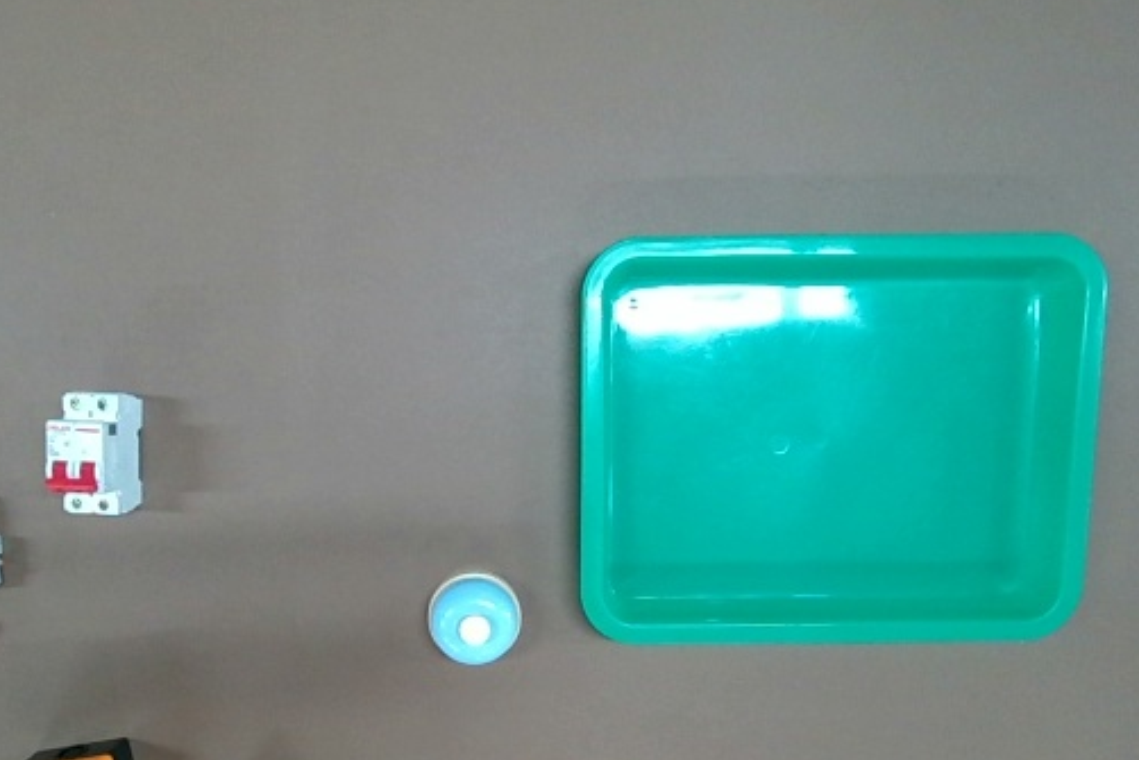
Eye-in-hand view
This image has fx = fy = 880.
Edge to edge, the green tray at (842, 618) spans 33.1 cm.
